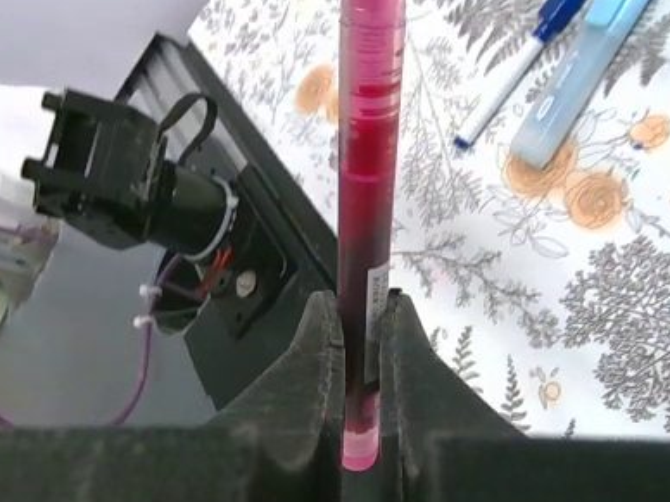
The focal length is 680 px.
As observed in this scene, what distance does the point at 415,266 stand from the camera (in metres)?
0.378

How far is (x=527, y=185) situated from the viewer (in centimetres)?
34.0

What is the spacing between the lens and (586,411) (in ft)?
0.932

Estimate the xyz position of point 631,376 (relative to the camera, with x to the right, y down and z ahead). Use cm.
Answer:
(12.2, 5.2, 27.4)

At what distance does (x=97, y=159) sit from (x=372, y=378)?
0.340 meters

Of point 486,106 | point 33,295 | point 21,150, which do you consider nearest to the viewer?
point 486,106

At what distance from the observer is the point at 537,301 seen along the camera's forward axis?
0.316 metres

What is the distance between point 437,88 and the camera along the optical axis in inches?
16.06

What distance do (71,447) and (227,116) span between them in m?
0.570

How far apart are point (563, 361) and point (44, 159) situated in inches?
12.37

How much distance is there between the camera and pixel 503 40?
15.01 inches

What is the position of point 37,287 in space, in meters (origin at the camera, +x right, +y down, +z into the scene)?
(-0.330, 0.040, 0.771)

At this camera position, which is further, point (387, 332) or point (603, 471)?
point (387, 332)

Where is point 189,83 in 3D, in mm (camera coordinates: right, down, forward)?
(-142, -164, 664)

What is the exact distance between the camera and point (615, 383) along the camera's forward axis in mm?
278

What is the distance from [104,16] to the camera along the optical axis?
0.702 metres

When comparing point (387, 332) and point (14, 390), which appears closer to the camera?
point (387, 332)

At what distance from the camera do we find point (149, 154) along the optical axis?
1.451 feet

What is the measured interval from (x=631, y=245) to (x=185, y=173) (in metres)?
0.312

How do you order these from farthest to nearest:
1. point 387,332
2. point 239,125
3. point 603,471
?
point 239,125 → point 387,332 → point 603,471

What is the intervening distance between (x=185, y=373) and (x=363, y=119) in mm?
434

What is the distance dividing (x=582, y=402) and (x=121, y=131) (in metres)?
0.314

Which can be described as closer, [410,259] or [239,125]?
[410,259]
